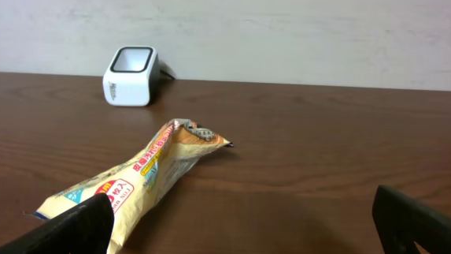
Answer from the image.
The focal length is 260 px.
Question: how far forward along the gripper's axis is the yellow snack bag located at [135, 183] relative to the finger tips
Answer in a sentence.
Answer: Looking down the gripper's axis, the fingertips are behind the yellow snack bag located at [135, 183] by 11.6 cm.

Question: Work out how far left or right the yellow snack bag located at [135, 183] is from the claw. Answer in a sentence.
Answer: The off-center distance of the yellow snack bag located at [135, 183] from the gripper centerline is 9.4 cm left.

